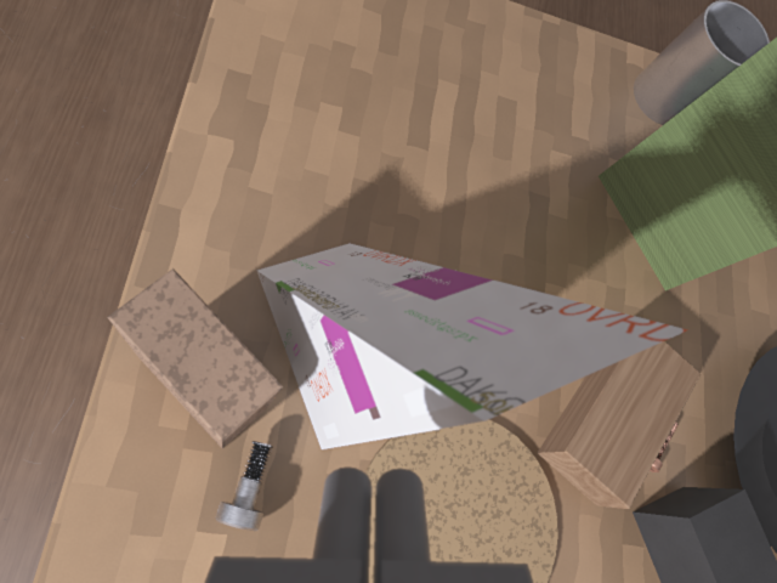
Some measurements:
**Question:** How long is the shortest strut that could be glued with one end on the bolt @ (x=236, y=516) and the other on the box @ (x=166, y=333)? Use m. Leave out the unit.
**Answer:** 0.007

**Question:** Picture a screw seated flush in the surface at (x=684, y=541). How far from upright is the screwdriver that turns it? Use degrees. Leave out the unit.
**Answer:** 90

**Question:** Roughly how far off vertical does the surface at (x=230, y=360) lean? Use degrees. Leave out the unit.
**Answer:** 90

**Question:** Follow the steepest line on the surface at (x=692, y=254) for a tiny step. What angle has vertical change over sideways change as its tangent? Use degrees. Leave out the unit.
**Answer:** 90

